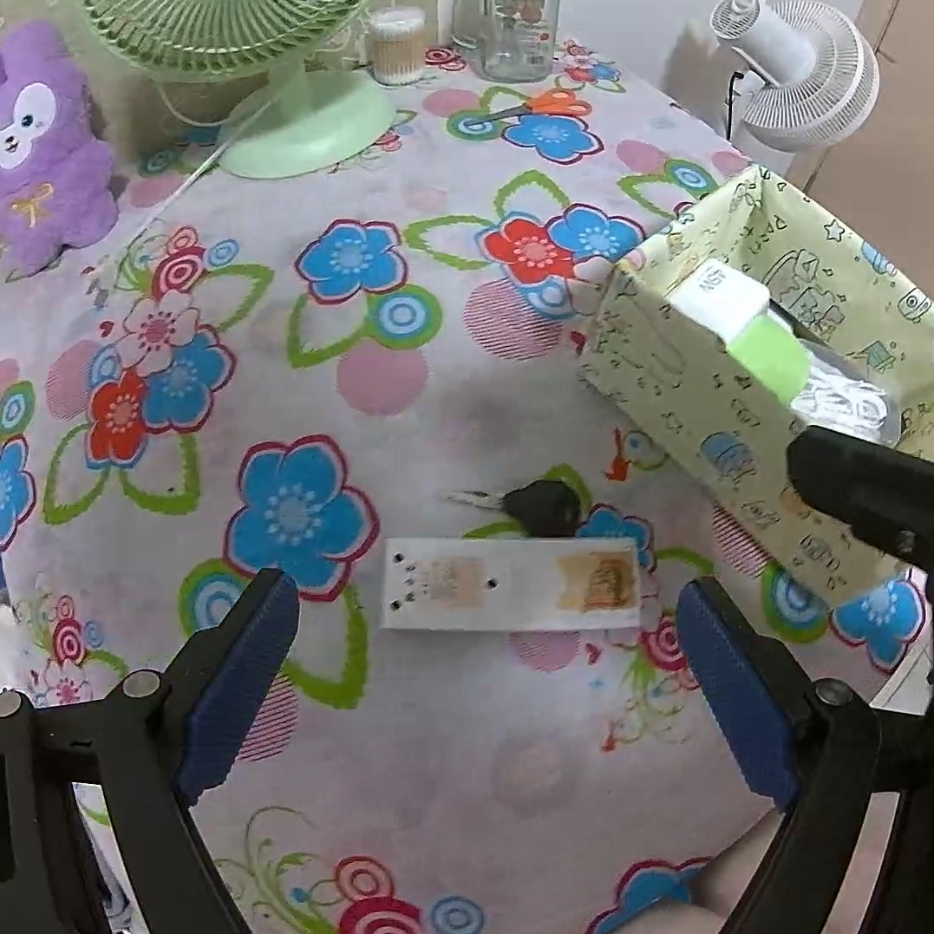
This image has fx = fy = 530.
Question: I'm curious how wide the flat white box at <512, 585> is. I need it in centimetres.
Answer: The physical width of the flat white box at <512, 585> comes out to 4 centimetres.

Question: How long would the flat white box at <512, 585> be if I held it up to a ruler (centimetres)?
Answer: The real-world length of the flat white box at <512, 585> comes to approximately 12 centimetres.

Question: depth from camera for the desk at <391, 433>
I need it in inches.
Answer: Seen from the camera, the desk at <391, 433> lies at a depth of 12 inches.

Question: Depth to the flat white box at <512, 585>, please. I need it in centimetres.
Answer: From the viewpoint of this photo, the flat white box at <512, 585> is 24 centimetres away.

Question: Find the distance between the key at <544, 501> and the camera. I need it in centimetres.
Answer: In camera coordinates, the key at <544, 501> has a depth of 27 centimetres.

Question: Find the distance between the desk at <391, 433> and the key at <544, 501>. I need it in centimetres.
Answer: The vector from the desk at <391, 433> to the key at <544, 501> has a length of 9 centimetres.

